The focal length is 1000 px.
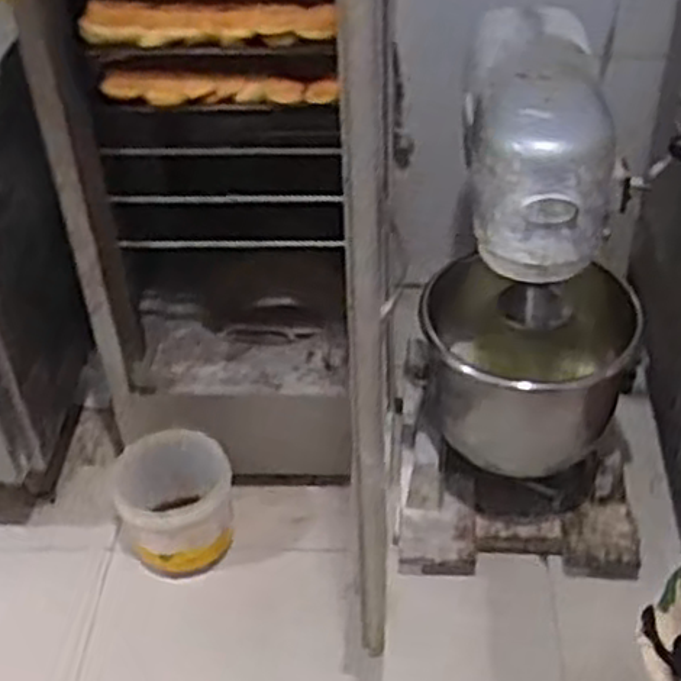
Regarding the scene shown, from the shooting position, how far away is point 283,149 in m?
1.551

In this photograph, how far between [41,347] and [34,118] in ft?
1.266

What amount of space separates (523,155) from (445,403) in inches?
17.71

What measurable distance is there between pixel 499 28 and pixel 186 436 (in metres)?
0.884

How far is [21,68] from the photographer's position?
149.8 cm

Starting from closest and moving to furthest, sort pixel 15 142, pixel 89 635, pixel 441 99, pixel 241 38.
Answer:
pixel 241 38
pixel 15 142
pixel 89 635
pixel 441 99

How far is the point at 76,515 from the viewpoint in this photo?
74.10 inches

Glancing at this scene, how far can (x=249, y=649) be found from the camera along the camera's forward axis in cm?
168.5

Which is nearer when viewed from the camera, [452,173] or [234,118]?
[234,118]

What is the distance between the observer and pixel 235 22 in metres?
1.382

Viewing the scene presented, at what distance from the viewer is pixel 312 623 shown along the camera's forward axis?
67.11 inches

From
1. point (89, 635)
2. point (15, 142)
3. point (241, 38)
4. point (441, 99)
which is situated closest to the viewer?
point (241, 38)

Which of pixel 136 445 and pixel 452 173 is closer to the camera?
pixel 136 445

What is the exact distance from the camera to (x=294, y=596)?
1.738 m

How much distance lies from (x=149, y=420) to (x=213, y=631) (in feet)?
1.259

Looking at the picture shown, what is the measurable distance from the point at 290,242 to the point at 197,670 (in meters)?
0.725

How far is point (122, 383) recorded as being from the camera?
1779mm

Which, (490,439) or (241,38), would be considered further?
(490,439)

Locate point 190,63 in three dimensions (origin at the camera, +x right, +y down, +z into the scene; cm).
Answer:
(-20.5, -38.0, 139.2)

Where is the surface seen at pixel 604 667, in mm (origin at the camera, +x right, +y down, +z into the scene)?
(425, 526, 1589)

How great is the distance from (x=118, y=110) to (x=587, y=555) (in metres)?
1.038

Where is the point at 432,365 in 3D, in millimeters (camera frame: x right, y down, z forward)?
(145, 40, 1578)

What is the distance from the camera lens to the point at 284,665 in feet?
5.469
